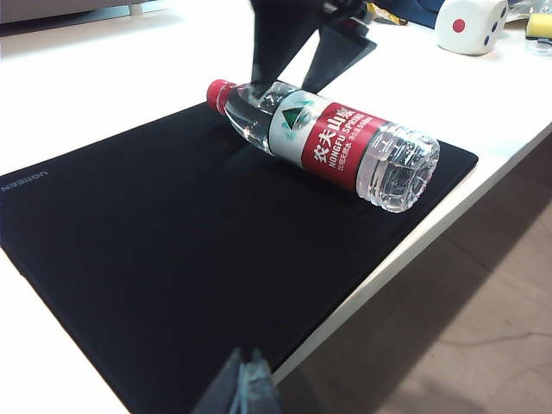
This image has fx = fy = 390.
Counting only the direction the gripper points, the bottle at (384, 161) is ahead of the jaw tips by 0.202 m.
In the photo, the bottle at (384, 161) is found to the right of the gripper.
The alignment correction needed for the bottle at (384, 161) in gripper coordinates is 0.081 m right and 0.030 m down.
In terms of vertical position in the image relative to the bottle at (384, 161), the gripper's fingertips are further down.
